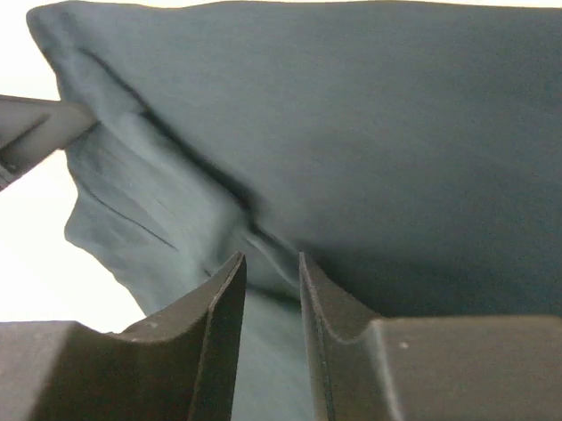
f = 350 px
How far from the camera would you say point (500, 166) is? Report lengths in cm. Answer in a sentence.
The depth of point (500, 166) is 9.3 cm.
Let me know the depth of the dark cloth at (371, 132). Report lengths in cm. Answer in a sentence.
The camera is separated from the dark cloth at (371, 132) by 11.8 cm.
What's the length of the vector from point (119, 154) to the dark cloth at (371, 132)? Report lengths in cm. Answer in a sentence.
A string stretched from point (119, 154) to the dark cloth at (371, 132) would measure 19.6 cm.
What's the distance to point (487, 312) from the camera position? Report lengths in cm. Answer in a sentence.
Measured from the camera, point (487, 312) is 10.5 cm away.
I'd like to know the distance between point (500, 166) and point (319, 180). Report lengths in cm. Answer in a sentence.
As the crow flies, point (500, 166) to point (319, 180) is 6.2 cm.
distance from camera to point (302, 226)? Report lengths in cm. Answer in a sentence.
As far as I can tell, point (302, 226) is 14.9 cm from the camera.
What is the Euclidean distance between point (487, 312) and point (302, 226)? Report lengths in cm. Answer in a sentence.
A straight line from point (487, 312) to point (302, 226) would be 7.4 cm long.
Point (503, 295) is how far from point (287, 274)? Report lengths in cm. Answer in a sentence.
Measured in 3D, the distance from point (287, 274) to point (503, 295) is 8.7 cm.
